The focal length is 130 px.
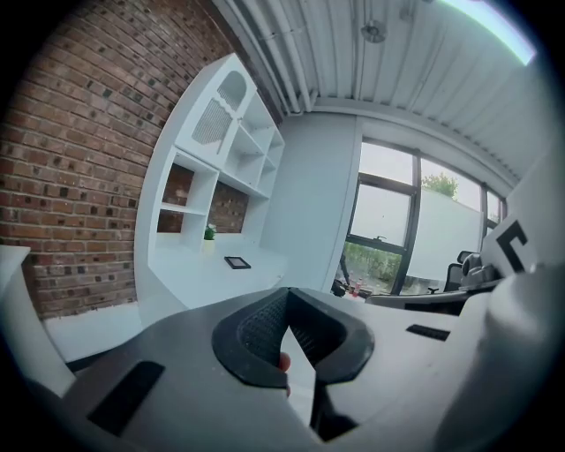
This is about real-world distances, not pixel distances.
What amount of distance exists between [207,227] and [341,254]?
50.79 inches

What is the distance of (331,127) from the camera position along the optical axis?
146.1cm

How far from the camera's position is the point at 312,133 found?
4.975ft

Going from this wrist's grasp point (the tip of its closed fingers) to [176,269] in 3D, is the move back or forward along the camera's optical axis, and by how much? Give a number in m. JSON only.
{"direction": "forward", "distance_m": 0.343}

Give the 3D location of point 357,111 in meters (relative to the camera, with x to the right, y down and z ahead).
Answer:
(0.950, -1.494, 1.299)

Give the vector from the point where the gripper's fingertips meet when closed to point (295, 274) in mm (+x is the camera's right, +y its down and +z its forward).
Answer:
(115, 513, 1353)

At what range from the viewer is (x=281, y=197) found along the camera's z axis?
1552 millimetres

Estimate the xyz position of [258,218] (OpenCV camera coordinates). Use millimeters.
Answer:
(-269, -72, 1346)

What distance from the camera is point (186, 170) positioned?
2.409ft

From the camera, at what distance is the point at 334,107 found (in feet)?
4.482

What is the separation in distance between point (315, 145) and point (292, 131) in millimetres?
391

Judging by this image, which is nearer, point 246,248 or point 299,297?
point 299,297

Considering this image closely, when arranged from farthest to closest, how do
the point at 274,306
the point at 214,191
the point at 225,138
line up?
1. the point at 214,191
2. the point at 225,138
3. the point at 274,306

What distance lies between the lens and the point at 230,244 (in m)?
1.128

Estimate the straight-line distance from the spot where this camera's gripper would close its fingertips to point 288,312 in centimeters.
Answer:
2.3

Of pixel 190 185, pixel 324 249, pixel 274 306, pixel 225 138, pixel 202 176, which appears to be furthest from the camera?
pixel 324 249

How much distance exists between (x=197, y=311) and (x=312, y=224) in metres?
1.436

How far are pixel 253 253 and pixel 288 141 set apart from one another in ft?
4.811

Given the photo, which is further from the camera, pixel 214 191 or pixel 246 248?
pixel 246 248

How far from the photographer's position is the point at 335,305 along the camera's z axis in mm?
75

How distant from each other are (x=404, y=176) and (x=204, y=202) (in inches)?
91.81

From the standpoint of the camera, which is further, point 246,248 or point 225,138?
point 246,248

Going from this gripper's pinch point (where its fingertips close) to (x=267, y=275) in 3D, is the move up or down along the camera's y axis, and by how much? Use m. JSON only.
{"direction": "down", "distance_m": 0.244}

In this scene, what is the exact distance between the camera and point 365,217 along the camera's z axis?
1562 millimetres

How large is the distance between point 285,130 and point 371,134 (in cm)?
124.2

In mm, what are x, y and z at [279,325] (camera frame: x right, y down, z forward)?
(-4, 77, 89)

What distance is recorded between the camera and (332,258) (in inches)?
54.48
